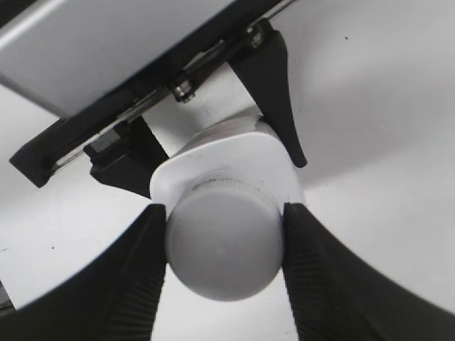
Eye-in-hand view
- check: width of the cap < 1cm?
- No.
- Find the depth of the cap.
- 9.8cm.
